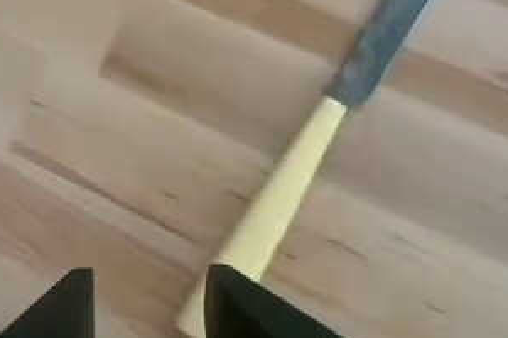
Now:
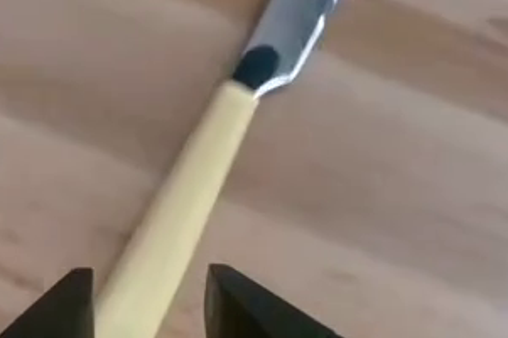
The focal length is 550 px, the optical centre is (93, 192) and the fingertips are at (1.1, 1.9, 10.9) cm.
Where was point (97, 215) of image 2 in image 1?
[231, 184]
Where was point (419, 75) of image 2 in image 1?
[452, 105]
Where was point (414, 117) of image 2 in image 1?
[450, 132]
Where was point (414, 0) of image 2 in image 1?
[446, 58]
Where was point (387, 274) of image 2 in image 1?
[434, 241]
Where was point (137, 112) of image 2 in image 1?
[264, 115]
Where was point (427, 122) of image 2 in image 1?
[460, 136]
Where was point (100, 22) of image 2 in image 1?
[245, 58]
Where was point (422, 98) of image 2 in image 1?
[455, 120]
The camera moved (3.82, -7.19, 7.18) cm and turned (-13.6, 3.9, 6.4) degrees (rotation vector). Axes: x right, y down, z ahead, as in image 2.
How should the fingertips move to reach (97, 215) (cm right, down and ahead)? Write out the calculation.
Same point in image 1: (231, 184)
Lens distortion: small
Corrected for the turn = (231, 184) rotated by (13.6, -3.9, -6.4) degrees = (187, 38)
Disparity in y = 38 - 215 = -177 px
Pixels from centre = 38 - 192 = -154 px
Depth = (focal length * move down - pixels from centre * move ahead) / disparity = (550 * (-7.19) - (-154) * 7.18) / (-177) = (-3954.5 - (-1105.72)) / (-177) = -2848.78 / (-177) = 16.1 cm
Right of the camera = (x - centre x) * depth / focal length = (97 - 93) * 16.1 / 550 = 0.1 cm
Down from the camera = (y - centre y) * depth / focal length = (215 - 192) * 16.1 / 550 = 0.7 cm
From the fingertips = (right, down, depth) - fingertips = (0.1, 0.7, 16.1) - (1.1, 1.9, 10.9) = (-1.0, -1.2, 5.2) cm
If I closed now, would that point be between the fingertips? no
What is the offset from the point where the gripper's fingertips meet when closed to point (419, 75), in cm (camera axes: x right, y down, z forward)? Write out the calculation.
Same point in image 1: (452, 105)
Lens distortion: small
Corrected for the turn = (452, 105) rotated by (13.6, -3.9, -6.4) degrees = (406, -70)
Disparity in y = -70 - 75 = -145 px
Pixels from centre = -70 - 192 = -262 px
Depth = (focal length * move down - pixels from centre * move ahead) / disparity = (550 * (-7.19) - (-262) * 7.18) / (-145) = (-3954.5 - (-1881.16)) / (-145) = -2073.34 / (-145) = 14.3 cm
Right of the camera = (x - centre x) * depth / focal length = (419 - 93) * 14.3 / 550 = 8.5 cm
Down from the camera = (y - centre y) * depth / focal length = (75 - 192) * 14.3 / 550 = -3.0 cm
From the fingertips = (right, down, depth) - fingertips = (8.5, -3.0, 14.3) - (1.1, 1.9, 10.9) = (7.4, -4.9, 3.4) cm
If I closed now, would that point be between the fingertips? no
